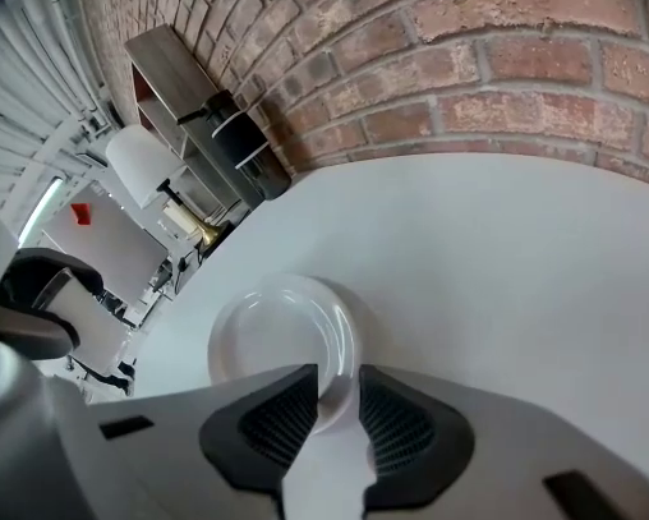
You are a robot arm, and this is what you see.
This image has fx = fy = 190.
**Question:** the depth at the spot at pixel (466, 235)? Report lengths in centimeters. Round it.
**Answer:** around 13 centimeters

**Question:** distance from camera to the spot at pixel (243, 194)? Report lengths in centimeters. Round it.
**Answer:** around 50 centimeters

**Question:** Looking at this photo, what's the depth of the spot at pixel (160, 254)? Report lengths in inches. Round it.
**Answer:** around 52 inches

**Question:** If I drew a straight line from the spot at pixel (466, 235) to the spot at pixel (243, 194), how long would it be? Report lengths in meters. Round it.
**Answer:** around 0.52 meters

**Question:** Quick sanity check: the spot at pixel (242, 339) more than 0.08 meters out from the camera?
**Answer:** yes

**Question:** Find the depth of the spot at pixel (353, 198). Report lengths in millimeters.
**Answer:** around 255 millimeters

